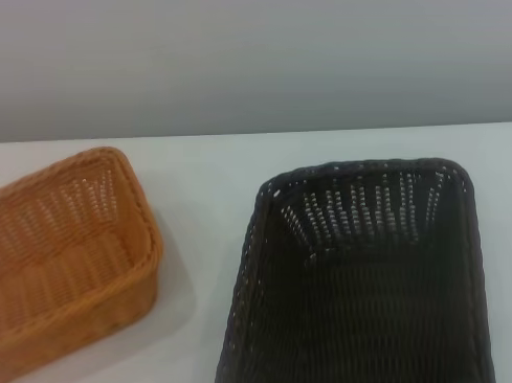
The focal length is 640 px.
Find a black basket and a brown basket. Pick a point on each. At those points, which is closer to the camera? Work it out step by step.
Black basket: pixel (359, 325), depth ≈ 55.4 cm
Brown basket: pixel (68, 251), depth ≈ 66.4 cm
Compare the depths: 55.4 < 66.4
Closer to the camera: black basket
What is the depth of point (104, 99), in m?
0.822
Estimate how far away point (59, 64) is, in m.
0.782
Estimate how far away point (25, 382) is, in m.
0.580
